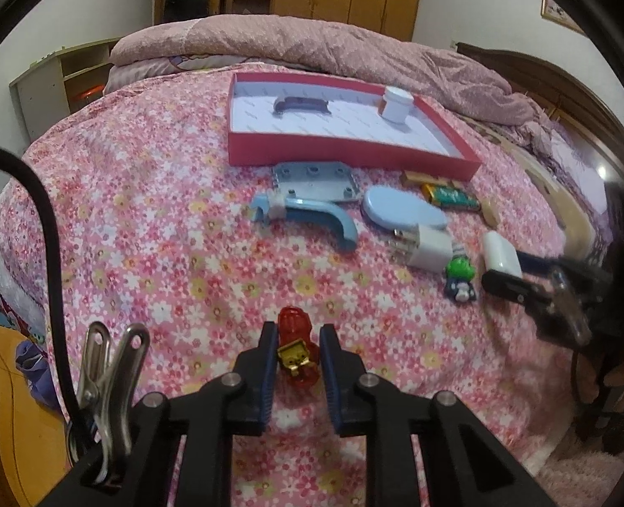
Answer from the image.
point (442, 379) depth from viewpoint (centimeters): 13
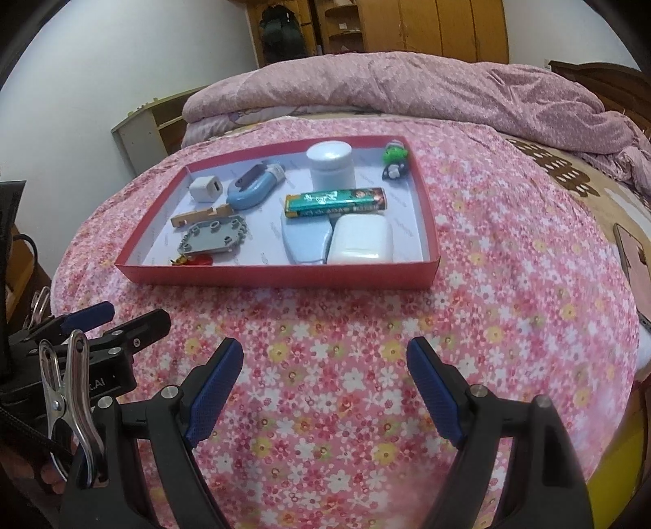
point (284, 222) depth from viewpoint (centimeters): 20
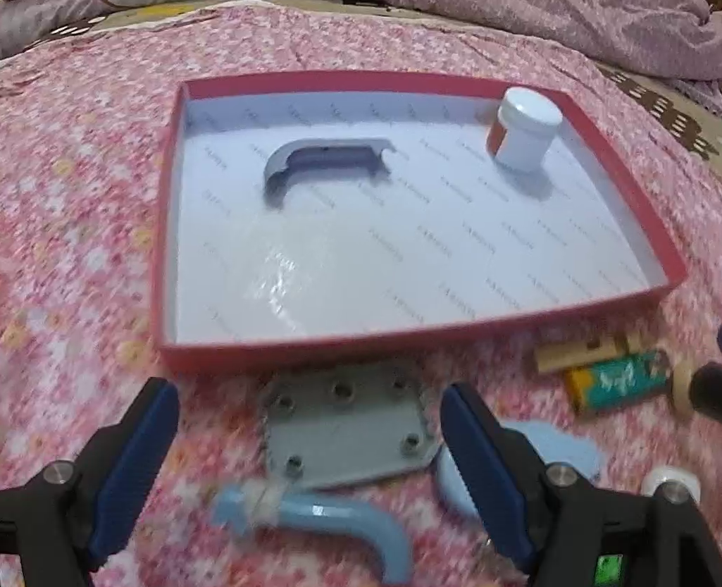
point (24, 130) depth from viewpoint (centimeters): 23
